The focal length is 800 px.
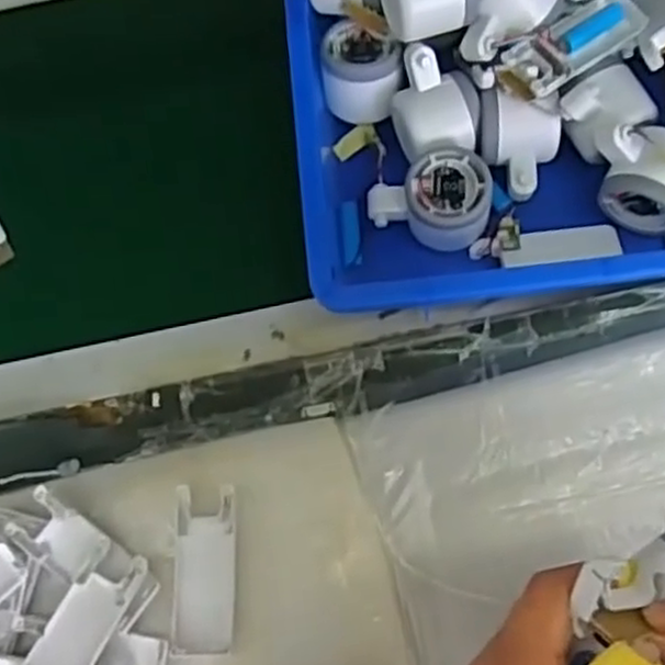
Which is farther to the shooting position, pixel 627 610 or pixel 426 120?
pixel 426 120

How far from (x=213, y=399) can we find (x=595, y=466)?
26.5cm

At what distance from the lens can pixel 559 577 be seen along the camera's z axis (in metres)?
0.292

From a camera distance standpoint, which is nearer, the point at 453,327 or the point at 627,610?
the point at 627,610

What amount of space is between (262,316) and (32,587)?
0.233 m

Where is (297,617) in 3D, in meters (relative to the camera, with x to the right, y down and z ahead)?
(-0.021, 0.180, 0.511)

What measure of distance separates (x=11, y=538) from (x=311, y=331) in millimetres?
236

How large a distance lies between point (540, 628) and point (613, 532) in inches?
10.24

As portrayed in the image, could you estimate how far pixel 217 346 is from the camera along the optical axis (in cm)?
57.6

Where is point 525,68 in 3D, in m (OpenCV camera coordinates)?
(0.130, -0.177, 0.530)

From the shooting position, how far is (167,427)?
0.565 metres

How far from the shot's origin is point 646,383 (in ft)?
1.733

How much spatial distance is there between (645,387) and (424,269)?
172mm

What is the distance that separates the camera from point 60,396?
1.903 feet

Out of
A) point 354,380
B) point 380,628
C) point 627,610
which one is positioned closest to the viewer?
point 627,610

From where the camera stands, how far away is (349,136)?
23.60 inches

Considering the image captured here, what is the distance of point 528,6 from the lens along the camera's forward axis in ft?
1.758

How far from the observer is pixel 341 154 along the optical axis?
60.0 centimetres

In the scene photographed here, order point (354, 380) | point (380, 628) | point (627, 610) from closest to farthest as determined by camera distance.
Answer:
1. point (627, 610)
2. point (380, 628)
3. point (354, 380)

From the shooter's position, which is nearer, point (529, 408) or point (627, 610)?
point (627, 610)

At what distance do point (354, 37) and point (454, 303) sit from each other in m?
0.203

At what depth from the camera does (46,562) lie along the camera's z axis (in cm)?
53.3

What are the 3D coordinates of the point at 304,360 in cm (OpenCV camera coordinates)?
(-1.9, 2.0, 56.8)
